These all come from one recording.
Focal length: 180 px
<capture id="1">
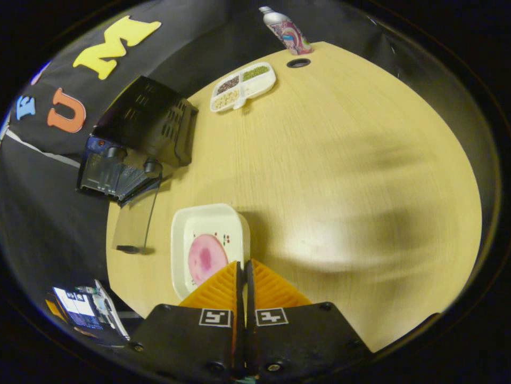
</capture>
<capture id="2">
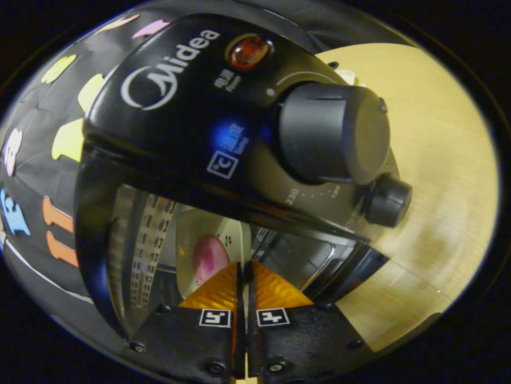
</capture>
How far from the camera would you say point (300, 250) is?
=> 16.6 cm
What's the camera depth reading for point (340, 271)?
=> 12.2 cm
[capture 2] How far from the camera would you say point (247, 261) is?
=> 13.1 cm
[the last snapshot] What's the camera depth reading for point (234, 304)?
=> 7.8 cm
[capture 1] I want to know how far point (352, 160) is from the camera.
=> 16.6 cm
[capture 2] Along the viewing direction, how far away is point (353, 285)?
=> 10.9 cm
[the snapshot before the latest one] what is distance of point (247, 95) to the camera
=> 26.5 cm
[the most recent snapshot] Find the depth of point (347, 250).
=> 12.2 cm
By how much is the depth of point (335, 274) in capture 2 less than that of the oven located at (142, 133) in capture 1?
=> 10.0 cm
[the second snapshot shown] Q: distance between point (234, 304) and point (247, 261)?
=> 5.4 cm
